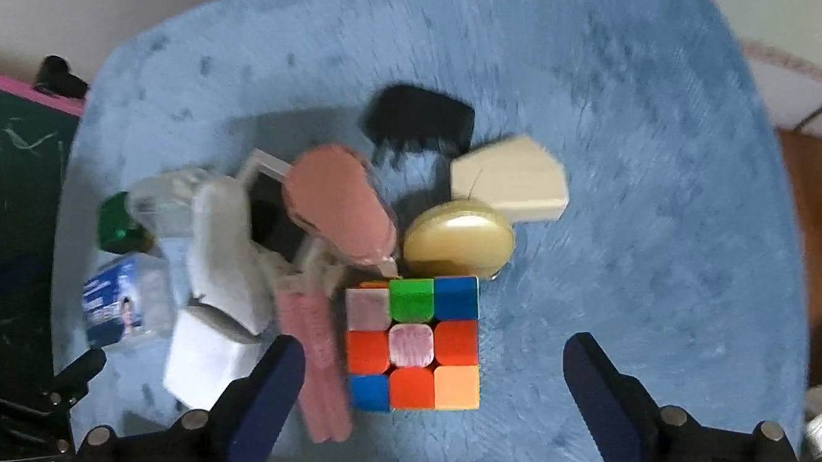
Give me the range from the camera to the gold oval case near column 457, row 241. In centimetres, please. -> 17
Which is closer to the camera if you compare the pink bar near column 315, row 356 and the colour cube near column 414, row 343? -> colour cube
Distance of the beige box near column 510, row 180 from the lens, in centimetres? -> 19
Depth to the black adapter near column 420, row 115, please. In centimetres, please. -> 20
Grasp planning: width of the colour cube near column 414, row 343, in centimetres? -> 5
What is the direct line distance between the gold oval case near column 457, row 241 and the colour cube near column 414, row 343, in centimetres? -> 5
